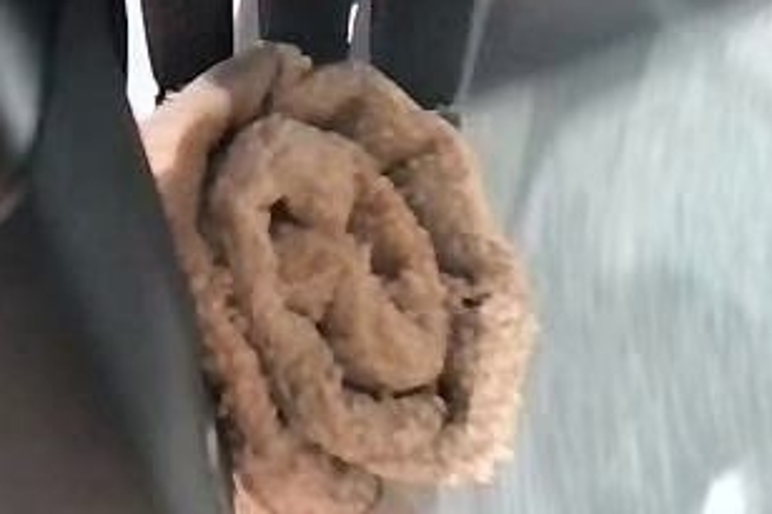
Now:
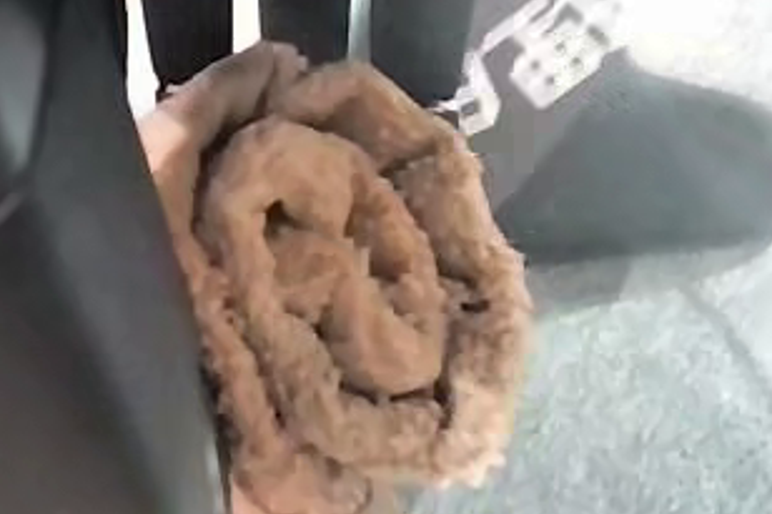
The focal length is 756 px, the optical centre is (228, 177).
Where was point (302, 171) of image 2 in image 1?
moved
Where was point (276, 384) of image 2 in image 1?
moved
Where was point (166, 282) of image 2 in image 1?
on the gripper
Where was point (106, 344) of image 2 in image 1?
on the gripper
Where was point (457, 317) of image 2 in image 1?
on the gripper
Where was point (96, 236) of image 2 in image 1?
on the gripper
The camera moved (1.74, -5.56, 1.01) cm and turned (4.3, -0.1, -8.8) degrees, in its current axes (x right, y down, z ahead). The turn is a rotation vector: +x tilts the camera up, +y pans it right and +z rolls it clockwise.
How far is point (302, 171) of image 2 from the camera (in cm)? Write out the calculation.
In image 1: it moved, so can't triangulate
Estimated depth ≈ 9.0 cm
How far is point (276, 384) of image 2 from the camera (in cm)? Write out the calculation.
In image 1: it moved, so can't triangulate
Estimated depth ≈ 9.0 cm
